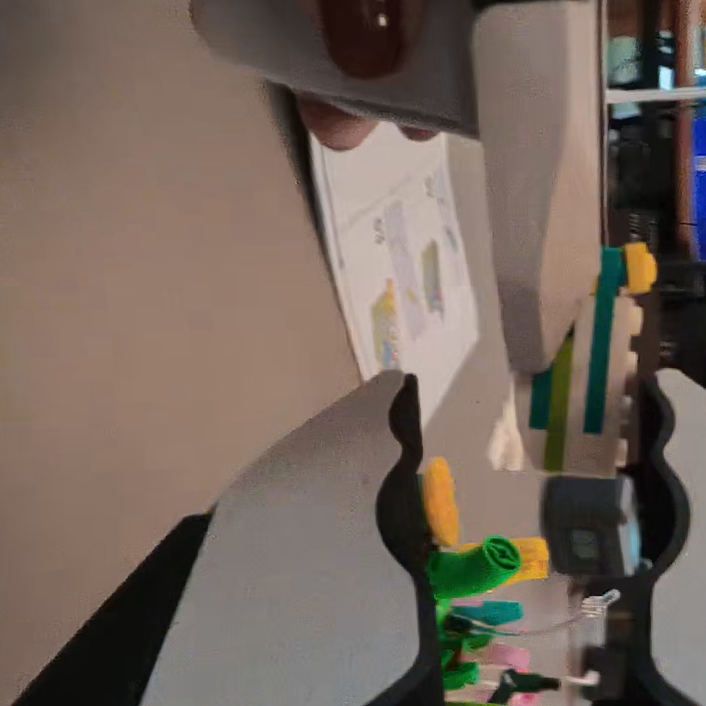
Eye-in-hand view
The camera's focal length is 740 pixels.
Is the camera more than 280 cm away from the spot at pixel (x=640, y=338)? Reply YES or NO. NO
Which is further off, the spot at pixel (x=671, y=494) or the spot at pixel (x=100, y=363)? the spot at pixel (x=100, y=363)
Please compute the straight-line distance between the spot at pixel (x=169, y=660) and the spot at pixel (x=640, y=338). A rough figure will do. approx. 187 cm
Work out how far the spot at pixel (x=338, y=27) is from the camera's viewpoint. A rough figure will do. approx. 11 cm
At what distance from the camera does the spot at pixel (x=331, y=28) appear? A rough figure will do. approx. 11 cm
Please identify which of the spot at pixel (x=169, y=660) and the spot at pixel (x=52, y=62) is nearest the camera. the spot at pixel (x=169, y=660)
